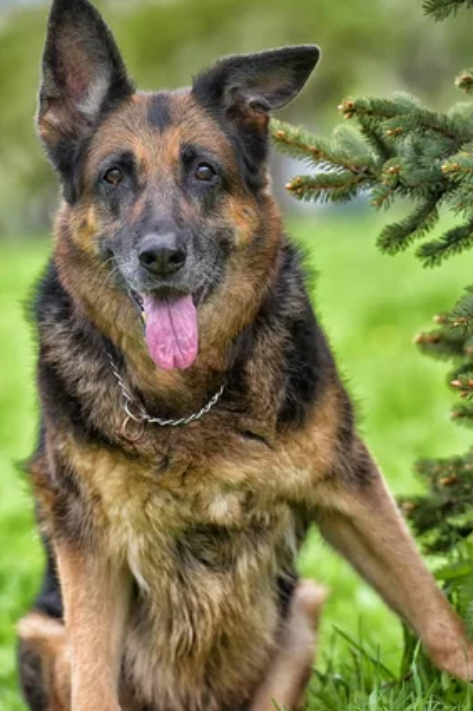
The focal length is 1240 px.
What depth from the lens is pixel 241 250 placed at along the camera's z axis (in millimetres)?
4220

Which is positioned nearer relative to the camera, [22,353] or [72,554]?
[72,554]

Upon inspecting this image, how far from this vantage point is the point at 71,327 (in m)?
4.32

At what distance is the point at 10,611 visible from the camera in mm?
6468

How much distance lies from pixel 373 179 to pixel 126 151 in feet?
2.73

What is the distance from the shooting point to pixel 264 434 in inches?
159

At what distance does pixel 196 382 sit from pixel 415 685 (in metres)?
1.22

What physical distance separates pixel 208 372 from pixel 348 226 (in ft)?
57.1

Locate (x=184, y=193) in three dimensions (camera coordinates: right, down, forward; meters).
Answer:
(-0.17, -0.54, 4.13)

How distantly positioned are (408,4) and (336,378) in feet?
117

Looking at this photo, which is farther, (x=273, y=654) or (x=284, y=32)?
(x=284, y=32)

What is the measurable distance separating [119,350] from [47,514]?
635 mm

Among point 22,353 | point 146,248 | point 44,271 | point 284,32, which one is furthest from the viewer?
point 284,32

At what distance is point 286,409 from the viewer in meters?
4.07

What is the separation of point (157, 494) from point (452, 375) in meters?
1.15

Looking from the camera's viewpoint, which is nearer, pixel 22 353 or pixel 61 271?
pixel 61 271

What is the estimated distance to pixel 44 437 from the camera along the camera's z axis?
4.37 meters

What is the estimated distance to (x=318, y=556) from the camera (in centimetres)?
688

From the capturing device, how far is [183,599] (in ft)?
14.0

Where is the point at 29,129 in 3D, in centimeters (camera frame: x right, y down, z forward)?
(-635, -691, 3825)

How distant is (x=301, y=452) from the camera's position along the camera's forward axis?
405 cm

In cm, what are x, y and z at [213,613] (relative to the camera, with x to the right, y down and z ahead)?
(-8, 89, 430)

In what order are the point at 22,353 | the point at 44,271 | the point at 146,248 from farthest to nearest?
the point at 22,353
the point at 44,271
the point at 146,248
